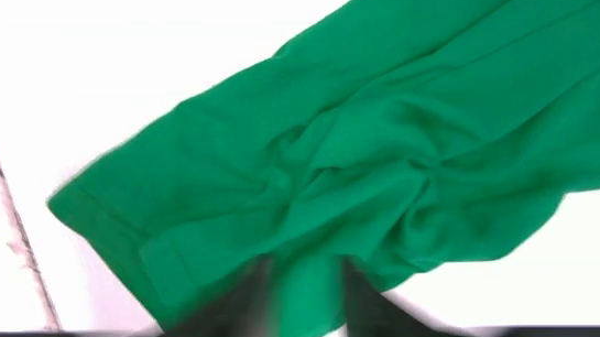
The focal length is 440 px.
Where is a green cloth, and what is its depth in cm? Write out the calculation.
Position in the image: (418, 131)
Edge pixels: (322, 21), (468, 260)
Apparent span = sqrt((468 - 322)**2 + (260 - 21)**2) = 280 px
Actual span ~ 14.3 cm
Distance from the camera = focal length * actual span / apparent span = 440 * 14.3 / 280 = 22.5 cm
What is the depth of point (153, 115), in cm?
22.3
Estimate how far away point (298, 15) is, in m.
0.213
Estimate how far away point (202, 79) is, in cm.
21.9
